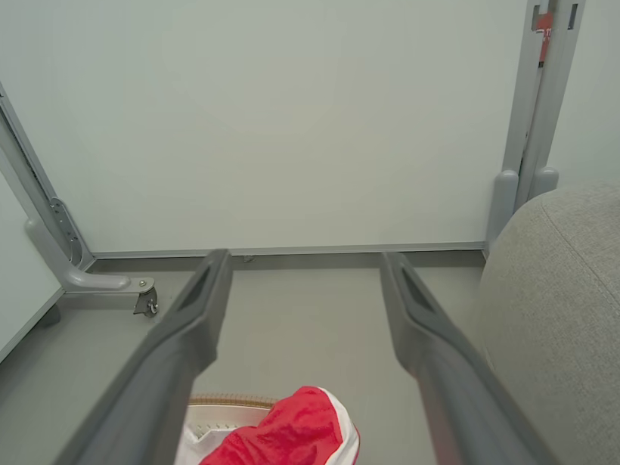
The actual distance between point (133, 320) and point (408, 91) is close to 76 centimetres.
Of point (408, 91) and point (29, 158), the one sitting further away is point (29, 158).
Seen from the camera, point (289, 175) lies at a depth of 78 centimetres.
Comparing how far point (133, 320) and point (575, 415) are from the camera, the farther is point (133, 320).
Seen from the camera, point (385, 12) lies at a depth of 61 centimetres.
The range from the camera to point (162, 122) is 75 centimetres.
